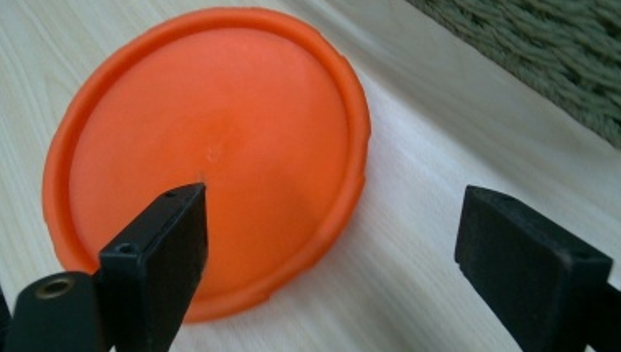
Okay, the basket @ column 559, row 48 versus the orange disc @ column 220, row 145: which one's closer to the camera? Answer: basket
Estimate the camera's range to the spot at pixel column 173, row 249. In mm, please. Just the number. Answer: 74
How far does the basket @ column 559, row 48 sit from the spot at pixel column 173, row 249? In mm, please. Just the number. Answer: 152
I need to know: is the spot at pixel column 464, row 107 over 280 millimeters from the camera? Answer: no
